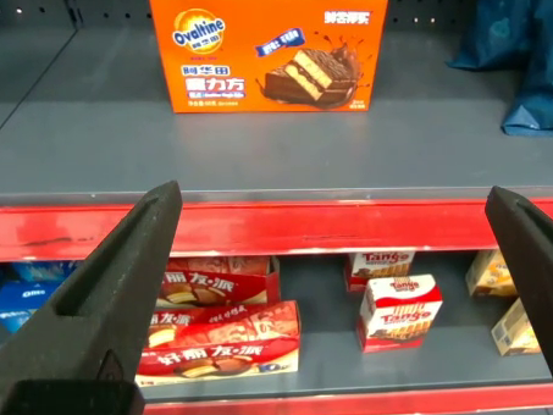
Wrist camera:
What's the depth to the point at [100, 182]? A rough figure will do. Tell me briefly.
The point at [100, 182] sits about 29 cm away.
Who's farther from the camera here, the point at [31, 46] or the point at [307, 212]? Tell me briefly.
The point at [31, 46] is the farther one.
How far from the point at [100, 182] is the orange chocolate box @ [267, 50]? A rough figure will do. Tell me briefly.
Best guess: 15 cm.
How far back from the lens is the point at [339, 203]? A rough figure will do. Tell me briefly.
28 cm or so.
